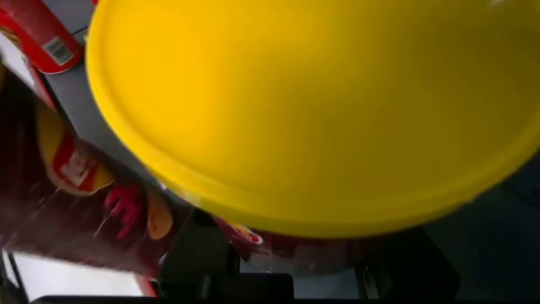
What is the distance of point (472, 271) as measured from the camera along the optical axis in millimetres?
208

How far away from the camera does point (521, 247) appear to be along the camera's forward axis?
0.700 ft

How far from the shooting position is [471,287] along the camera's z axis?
0.202 meters

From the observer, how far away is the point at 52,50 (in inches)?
13.94

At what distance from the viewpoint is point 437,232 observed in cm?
22.4

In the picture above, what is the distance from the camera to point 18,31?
0.323 metres

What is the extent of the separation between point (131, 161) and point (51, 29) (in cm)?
21.9

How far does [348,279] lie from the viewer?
20.8 centimetres

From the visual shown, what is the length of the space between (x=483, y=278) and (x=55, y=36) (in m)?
0.513

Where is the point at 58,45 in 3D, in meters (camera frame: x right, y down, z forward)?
(-0.275, -0.138, 0.359)

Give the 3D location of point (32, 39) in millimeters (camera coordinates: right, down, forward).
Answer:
(-289, -136, 336)

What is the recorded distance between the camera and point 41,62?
360 mm

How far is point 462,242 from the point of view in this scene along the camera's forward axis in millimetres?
218

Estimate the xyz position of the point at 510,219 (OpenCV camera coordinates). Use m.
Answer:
(0.191, 0.054, 0.223)

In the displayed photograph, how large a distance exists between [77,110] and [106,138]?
0.227 feet
